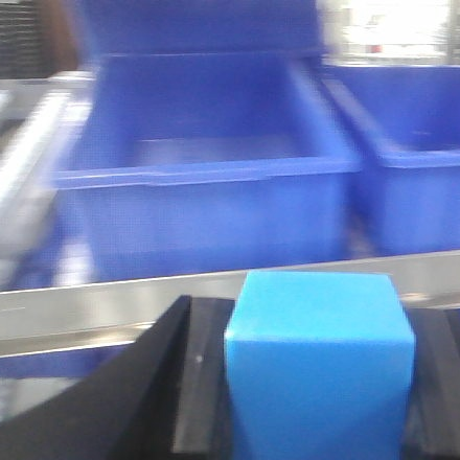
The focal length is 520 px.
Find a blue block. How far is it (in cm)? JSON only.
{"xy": [321, 344], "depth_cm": 9.3}
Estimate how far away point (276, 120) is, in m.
1.130
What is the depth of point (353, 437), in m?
0.102
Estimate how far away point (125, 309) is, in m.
0.663
